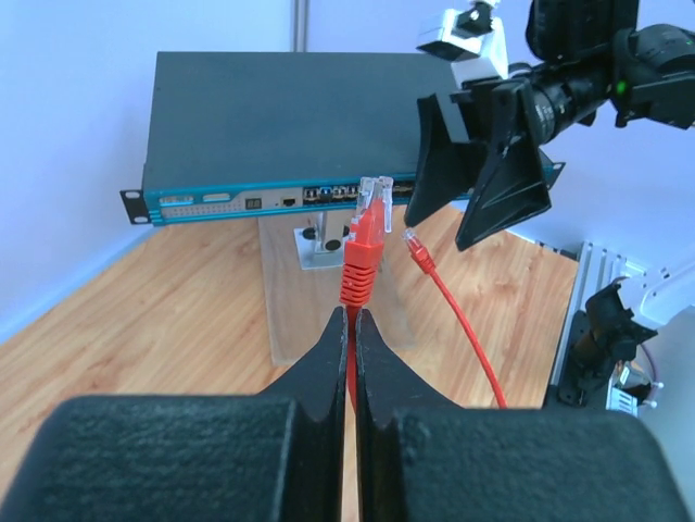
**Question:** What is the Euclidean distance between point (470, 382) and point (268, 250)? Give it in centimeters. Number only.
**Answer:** 40.3

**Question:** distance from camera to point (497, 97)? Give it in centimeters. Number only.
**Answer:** 30.3

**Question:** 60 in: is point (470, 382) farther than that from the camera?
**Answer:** nope

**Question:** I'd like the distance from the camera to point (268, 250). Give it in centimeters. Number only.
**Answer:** 75.4

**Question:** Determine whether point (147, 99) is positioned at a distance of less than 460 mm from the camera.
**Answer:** nope

